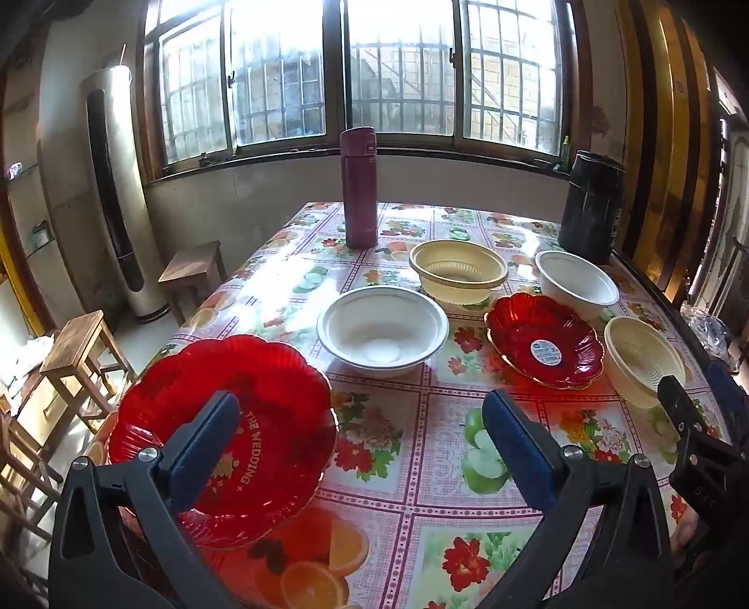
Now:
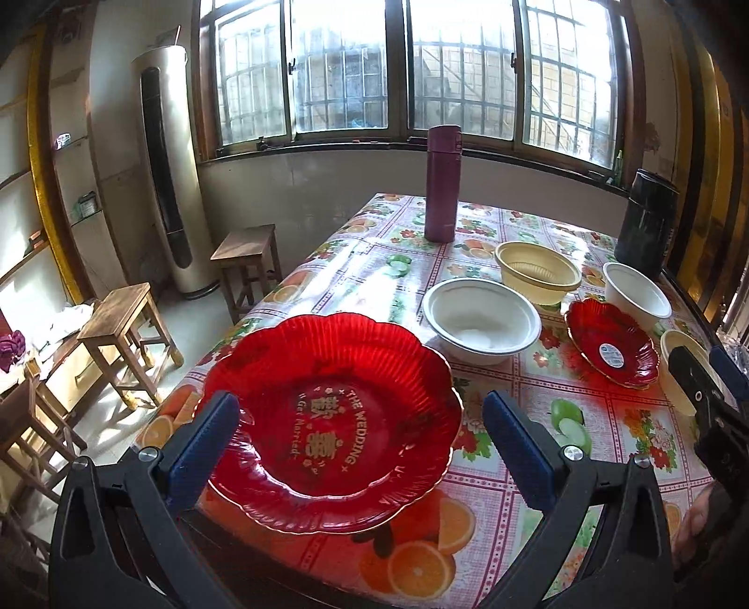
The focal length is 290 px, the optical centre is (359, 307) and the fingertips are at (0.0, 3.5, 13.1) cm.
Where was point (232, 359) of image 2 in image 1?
[143, 387]
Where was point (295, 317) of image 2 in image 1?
[196, 343]
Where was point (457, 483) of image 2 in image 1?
[349, 504]
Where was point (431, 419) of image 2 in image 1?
[313, 440]
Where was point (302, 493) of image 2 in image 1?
[203, 511]
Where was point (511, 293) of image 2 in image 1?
[419, 298]
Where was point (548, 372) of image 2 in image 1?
[465, 379]
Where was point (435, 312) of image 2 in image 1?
[331, 327]
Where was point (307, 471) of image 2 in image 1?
[208, 490]
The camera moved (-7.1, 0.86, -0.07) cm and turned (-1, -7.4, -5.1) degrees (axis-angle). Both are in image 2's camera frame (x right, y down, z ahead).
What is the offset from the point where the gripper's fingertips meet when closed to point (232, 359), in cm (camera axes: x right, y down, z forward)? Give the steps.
In image 1: (143, 387)
Lens distortion: too large to triangulate
Depth by eye: about 23.7 cm
Right of the camera: about -11.3 cm
Down from the camera: about 4.6 cm
Offset = (right, down, depth) - fingertips = (-11.3, 4.6, 23.7) - (0.0, 3.5, 13.1) = (-11.3, 1.1, 10.6) cm
If I closed now, would that point be between the fingertips? no
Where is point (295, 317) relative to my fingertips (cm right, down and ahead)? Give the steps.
In image 1: (196, 343)
Lens distortion: too large to triangulate
Depth by eye: about 27.7 cm
Right of the camera = (x - centre x) * depth / focal length = (295 - 359) * 27.7 / 290 = -6.1 cm
Down from the camera = (y - centre y) * depth / focal length = (317 - 307) * 27.7 / 290 = 1.0 cm
Offset = (right, down, depth) - fingertips = (-6.1, 1.0, 27.7) - (0.0, 3.5, 13.1) = (-6.1, -2.5, 14.6) cm
If I closed now, would that point be between the fingertips? no
